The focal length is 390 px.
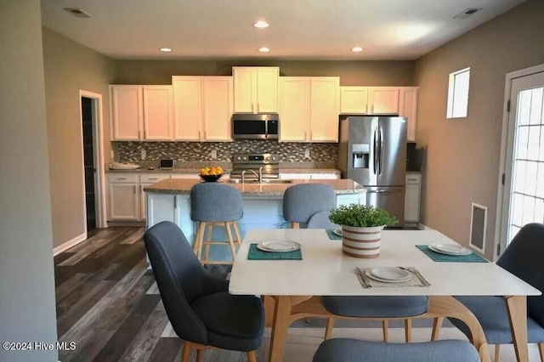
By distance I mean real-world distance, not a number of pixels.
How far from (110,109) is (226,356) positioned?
467cm

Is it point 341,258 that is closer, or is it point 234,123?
point 341,258

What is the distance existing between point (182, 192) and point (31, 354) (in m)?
1.84

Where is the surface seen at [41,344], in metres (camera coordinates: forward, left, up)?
(1.99, 1.18, -0.83)

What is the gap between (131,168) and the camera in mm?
5738

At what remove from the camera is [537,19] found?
10.6 ft

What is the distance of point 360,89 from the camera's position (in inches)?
230

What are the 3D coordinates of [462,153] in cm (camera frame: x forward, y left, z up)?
(455, -222, 32)

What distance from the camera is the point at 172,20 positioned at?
13.2 feet

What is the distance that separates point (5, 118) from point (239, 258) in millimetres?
1212

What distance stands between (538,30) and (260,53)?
3.43 m

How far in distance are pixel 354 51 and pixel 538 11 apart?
2523mm

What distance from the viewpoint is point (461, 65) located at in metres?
4.60

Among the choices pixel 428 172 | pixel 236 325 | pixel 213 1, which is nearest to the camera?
pixel 236 325

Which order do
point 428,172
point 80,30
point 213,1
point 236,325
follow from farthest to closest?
point 428,172
point 80,30
point 213,1
point 236,325

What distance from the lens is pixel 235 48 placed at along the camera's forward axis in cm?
530

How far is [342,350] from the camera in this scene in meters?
0.87

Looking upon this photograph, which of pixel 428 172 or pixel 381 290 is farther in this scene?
pixel 428 172

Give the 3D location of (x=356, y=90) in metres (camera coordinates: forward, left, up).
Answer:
(5.84, -1.26, 1.35)

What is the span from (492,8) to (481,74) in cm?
76

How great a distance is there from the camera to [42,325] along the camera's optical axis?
6.54ft

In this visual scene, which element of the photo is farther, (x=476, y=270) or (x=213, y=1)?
(x=213, y=1)

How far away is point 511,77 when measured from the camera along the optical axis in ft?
11.8
